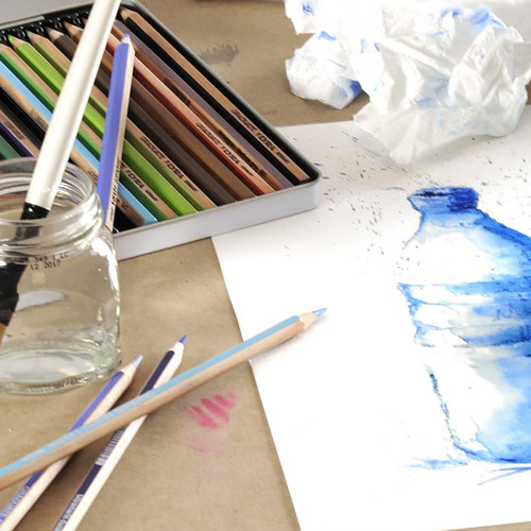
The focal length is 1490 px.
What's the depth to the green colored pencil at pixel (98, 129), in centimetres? Close to 88.0 centimetres.
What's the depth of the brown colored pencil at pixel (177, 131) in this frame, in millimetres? I'd say 880 millimetres.
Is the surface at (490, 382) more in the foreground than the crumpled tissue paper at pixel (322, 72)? yes
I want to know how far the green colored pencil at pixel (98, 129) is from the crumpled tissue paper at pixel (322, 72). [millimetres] About 181 millimetres.
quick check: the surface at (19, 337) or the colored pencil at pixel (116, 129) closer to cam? That would be the surface at (19, 337).
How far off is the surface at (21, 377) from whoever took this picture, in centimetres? Close to 74.9 centimetres.
